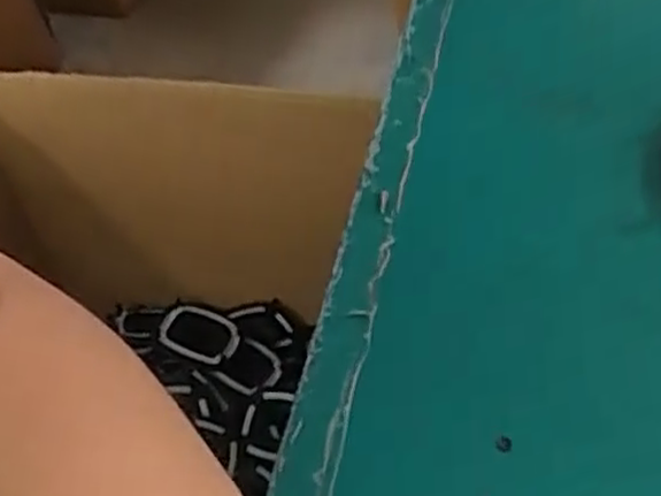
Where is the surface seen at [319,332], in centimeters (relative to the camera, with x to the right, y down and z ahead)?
(-0.4, 3.3, 31.1)

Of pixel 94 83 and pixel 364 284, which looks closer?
pixel 364 284

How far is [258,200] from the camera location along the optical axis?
1144 millimetres

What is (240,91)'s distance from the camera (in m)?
0.916

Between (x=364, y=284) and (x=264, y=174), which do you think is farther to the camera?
(x=264, y=174)

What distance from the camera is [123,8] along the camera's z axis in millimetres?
2301

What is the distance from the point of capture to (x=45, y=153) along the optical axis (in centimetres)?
103.3

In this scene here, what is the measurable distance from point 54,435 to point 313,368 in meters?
0.095

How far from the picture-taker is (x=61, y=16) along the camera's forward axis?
250.0 centimetres

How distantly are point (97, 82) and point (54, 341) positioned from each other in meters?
0.701

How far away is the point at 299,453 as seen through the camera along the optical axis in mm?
278

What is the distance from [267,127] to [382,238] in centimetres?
65.5

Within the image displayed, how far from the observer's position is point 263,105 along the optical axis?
931 millimetres

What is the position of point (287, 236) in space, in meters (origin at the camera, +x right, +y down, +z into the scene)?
(-0.061, -0.017, 1.197)

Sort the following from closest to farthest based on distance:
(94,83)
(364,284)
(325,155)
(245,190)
(364,284), (94,83), (325,155), (245,190)

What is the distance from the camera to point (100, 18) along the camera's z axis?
2.271 meters

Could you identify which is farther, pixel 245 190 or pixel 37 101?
pixel 245 190

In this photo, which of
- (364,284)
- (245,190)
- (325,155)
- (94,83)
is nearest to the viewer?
(364,284)

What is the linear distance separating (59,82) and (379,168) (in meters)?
0.647

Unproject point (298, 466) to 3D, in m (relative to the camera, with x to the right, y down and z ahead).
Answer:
(-0.011, 0.075, 0.275)

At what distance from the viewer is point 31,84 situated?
0.933 m

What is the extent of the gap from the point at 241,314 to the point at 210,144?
24.1 cm

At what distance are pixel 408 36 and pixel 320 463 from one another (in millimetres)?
267
